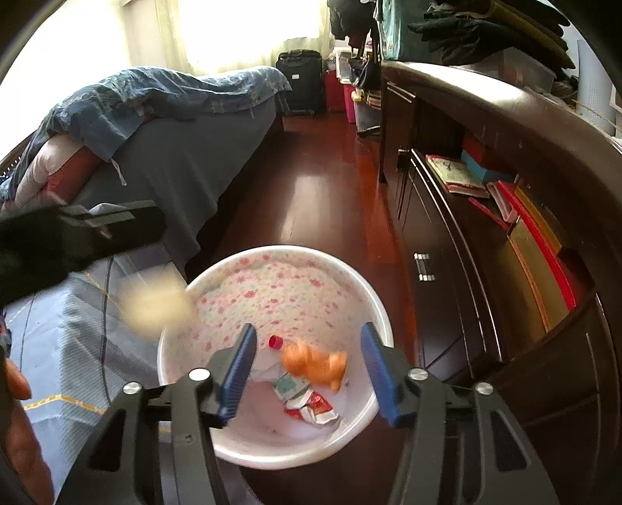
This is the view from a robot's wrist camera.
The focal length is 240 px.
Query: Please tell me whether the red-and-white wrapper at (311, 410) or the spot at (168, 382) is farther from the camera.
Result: The red-and-white wrapper at (311, 410).
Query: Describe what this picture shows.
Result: A gripper with blue-tipped jaws is held over a round white container with a few small items in it, in a bedroom with a bed on the left and dark wooden furniture on the right.
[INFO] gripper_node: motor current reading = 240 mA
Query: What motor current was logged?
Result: The logged motor current was 240 mA.
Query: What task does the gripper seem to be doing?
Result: Putting items into a bin
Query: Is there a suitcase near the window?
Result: Yes, a black one
